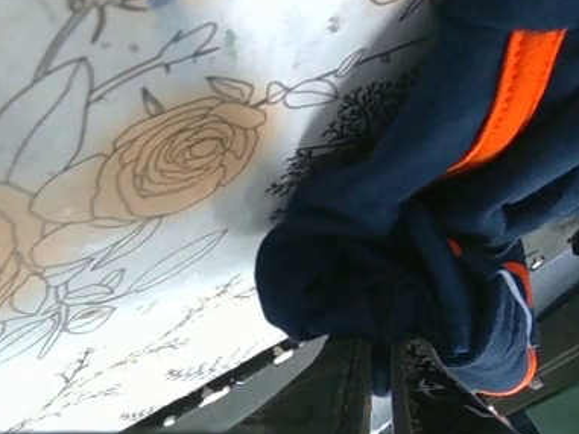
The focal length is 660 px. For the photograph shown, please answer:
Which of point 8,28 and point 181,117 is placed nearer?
point 8,28

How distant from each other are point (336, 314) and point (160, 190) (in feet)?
0.139

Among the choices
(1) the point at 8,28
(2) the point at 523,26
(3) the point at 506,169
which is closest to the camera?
(1) the point at 8,28

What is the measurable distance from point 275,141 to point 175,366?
8.4 centimetres

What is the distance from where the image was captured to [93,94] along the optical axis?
3.17 inches

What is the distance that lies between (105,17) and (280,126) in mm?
40

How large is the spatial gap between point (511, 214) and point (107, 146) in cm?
8.1

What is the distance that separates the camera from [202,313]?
0.503 ft

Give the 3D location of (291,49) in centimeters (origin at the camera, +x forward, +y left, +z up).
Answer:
(9.3, -0.1, 2.3)

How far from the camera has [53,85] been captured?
0.076m

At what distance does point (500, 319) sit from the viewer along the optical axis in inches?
5.07

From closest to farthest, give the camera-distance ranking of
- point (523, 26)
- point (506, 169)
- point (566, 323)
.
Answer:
1. point (523, 26)
2. point (506, 169)
3. point (566, 323)

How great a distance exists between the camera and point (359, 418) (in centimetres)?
8.5

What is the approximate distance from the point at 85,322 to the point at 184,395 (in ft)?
0.258

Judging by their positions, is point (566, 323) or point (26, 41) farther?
point (566, 323)

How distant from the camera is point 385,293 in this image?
0.407ft

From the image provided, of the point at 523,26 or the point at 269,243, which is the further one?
the point at 269,243

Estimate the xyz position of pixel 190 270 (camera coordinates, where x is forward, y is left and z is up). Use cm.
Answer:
(13.2, 1.9, -1.1)

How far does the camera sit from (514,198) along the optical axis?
120mm

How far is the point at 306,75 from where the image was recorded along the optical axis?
0.328 ft

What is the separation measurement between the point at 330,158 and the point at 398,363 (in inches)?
1.65

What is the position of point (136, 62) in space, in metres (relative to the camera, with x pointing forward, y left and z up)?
(0.080, 0.017, 0.018)

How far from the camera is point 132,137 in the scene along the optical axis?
0.090 meters
